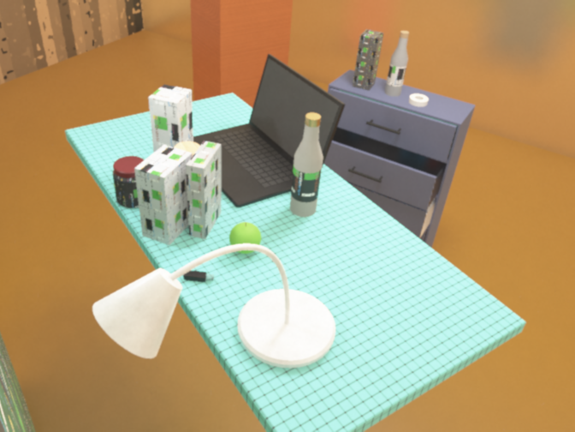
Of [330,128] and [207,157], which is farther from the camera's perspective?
[330,128]

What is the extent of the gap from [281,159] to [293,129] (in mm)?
80

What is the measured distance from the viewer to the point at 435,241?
8.672ft

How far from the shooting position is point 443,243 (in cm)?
263.7

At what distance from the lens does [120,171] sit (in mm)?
1134

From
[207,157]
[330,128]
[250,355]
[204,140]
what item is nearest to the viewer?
[250,355]

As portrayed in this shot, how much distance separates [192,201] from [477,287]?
0.58m

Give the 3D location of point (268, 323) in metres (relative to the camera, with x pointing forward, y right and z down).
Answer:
(0.937, -0.033, 0.184)

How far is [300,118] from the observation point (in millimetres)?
1335

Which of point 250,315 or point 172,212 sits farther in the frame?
point 172,212

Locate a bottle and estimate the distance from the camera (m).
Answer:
(307, 170), 1.137 m

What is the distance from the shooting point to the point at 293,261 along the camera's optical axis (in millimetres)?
1095

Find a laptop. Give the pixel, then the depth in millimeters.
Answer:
[272,135], 1429 millimeters

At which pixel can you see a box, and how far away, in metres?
[163,194], 1.027 metres

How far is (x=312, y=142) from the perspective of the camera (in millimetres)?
1114

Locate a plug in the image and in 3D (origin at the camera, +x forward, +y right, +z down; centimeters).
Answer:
[198,276], at (102.1, -16.8, 11.3)

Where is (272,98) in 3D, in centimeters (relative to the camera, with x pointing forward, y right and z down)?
(141.9, -3.9, -30.5)

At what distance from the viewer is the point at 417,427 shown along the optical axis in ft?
6.06

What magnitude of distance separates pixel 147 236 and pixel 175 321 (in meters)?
1.09

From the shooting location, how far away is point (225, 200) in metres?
1.24

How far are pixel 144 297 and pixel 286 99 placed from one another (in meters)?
0.81
